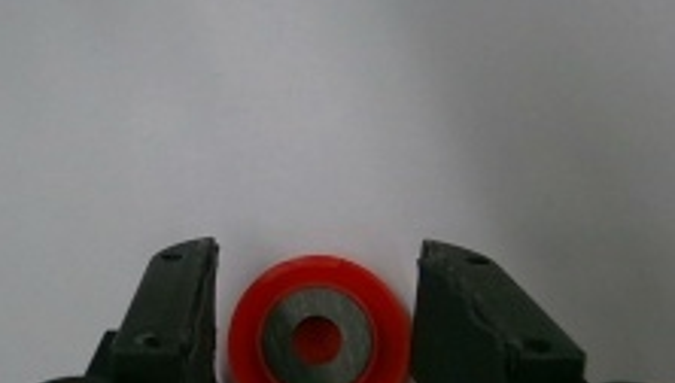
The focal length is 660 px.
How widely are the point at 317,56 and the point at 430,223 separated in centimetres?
4.0

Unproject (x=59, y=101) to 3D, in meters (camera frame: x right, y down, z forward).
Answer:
(-0.055, -0.018, 0.126)

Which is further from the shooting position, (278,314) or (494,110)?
(494,110)

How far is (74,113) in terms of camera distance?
0.409 ft

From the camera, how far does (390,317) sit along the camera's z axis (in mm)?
98

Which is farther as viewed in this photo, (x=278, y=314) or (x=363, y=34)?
(x=363, y=34)

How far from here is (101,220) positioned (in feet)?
0.384

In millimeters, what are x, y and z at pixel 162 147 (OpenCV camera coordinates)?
(-33, -8, 123)

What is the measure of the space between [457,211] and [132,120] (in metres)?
0.063

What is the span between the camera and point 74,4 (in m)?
0.134

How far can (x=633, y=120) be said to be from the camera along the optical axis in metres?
0.129

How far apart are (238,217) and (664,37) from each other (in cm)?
8.7

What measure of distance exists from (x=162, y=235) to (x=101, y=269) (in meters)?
0.012

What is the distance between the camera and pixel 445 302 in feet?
0.280

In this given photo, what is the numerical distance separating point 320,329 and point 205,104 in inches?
1.94

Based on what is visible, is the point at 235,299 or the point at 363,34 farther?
the point at 363,34

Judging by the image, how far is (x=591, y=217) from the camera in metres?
0.122

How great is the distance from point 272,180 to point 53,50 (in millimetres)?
53

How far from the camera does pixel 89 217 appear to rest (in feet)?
0.385

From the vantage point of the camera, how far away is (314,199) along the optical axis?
0.396 ft

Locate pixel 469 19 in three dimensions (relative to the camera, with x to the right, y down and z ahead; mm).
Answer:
(25, -33, 136)
